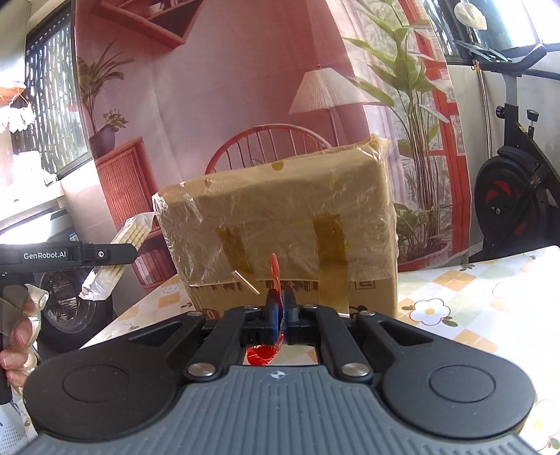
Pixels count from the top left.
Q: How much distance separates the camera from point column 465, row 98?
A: 37.6 in
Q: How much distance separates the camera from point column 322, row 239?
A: 9.7 in
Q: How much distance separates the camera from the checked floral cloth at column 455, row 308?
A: 10.9 in
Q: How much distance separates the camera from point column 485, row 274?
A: 12.2 in
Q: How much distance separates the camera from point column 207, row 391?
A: 1.9 in
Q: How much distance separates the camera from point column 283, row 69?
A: 25.2 in
